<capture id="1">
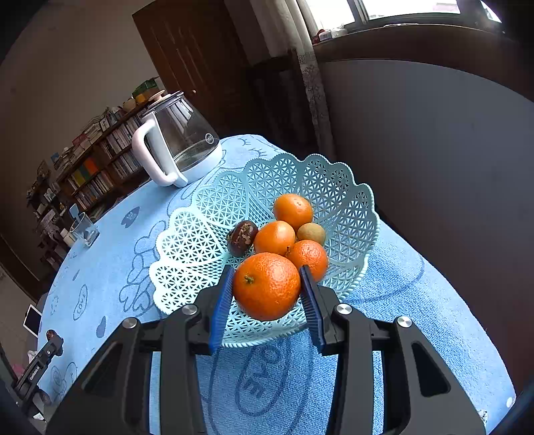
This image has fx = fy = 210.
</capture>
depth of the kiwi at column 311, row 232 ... 18.0 centimetres.
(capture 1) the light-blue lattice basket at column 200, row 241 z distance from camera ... 23.5 centimetres.
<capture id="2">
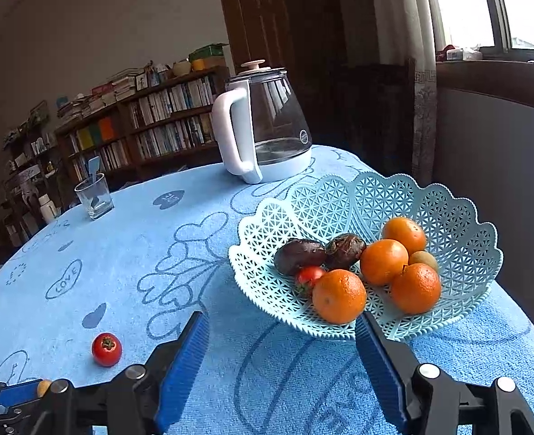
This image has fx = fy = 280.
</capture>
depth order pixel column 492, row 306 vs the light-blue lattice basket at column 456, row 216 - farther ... The light-blue lattice basket at column 456, row 216.
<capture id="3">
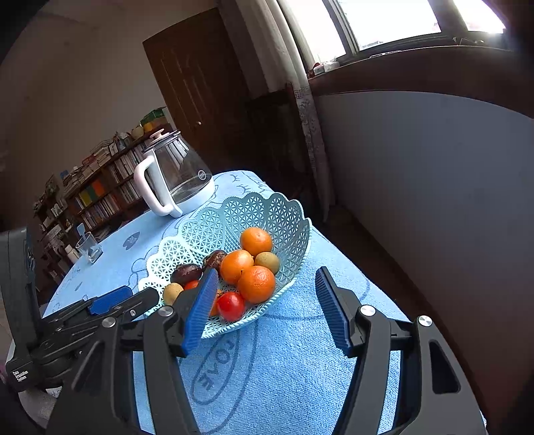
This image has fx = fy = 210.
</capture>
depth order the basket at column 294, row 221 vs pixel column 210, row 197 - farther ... Pixel column 210, row 197.
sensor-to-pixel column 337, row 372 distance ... 11.3 centimetres.
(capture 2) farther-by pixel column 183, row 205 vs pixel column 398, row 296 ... 27.0 centimetres.
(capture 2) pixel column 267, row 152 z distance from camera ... 45.7 centimetres.
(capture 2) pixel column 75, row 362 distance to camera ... 19.2 centimetres.
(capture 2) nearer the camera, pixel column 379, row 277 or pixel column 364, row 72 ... Pixel column 379, row 277.
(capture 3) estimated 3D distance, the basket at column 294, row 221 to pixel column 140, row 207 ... 216.8 centimetres.
